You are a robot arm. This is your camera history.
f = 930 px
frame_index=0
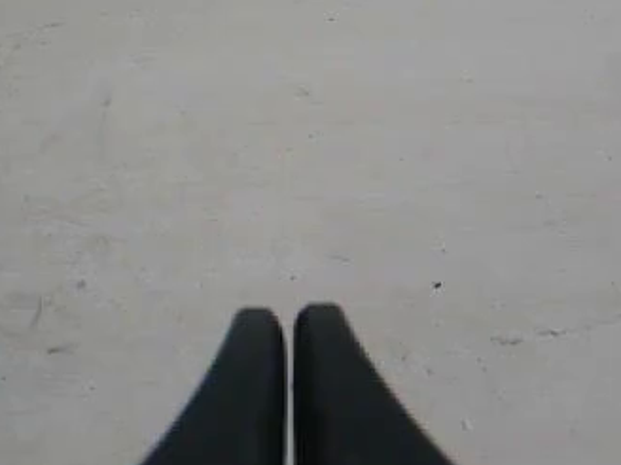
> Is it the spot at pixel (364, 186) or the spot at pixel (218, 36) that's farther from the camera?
the spot at pixel (218, 36)
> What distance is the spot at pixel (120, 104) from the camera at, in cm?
50.5 cm
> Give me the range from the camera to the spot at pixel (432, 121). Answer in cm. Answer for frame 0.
46.2 cm
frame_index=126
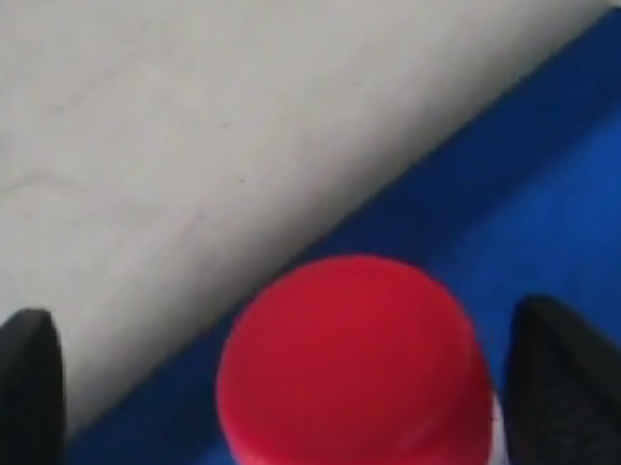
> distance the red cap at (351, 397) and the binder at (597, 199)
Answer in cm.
10.1 cm
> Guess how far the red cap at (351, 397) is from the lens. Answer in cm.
10.6 cm
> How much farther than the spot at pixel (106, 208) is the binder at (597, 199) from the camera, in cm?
3.5 cm
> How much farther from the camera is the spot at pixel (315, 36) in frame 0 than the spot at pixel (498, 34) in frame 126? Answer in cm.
35.5 cm
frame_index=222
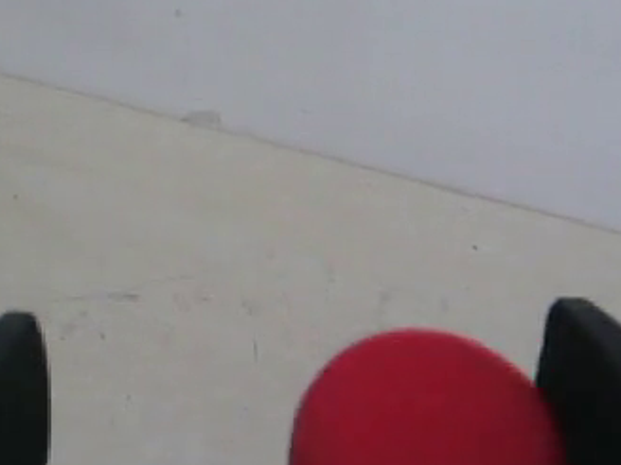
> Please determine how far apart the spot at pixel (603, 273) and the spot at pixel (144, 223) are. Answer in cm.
22.2 cm
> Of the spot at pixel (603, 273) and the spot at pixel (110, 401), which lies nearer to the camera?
the spot at pixel (110, 401)
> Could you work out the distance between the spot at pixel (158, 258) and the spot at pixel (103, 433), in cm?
9.6 cm
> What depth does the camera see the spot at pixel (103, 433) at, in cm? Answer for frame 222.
37.9 cm
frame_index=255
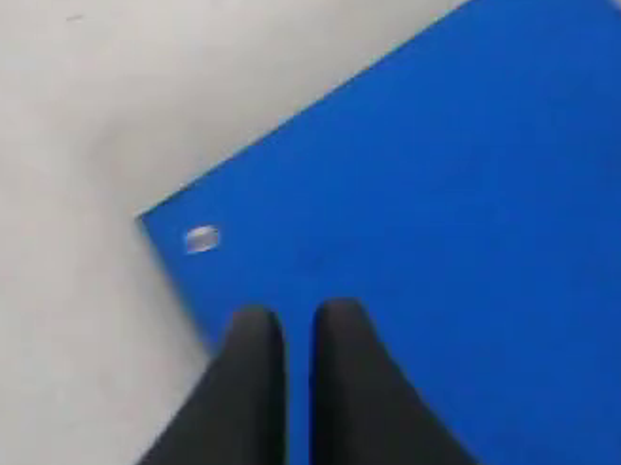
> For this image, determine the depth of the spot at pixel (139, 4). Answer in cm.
33.2 cm
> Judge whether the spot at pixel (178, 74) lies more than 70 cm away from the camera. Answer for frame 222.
no
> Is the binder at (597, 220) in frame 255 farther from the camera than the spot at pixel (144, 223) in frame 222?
no
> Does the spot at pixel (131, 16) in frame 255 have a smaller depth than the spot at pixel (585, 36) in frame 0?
yes
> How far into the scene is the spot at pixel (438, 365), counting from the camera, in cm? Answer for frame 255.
24.9 cm
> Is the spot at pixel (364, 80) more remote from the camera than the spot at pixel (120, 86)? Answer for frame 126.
yes
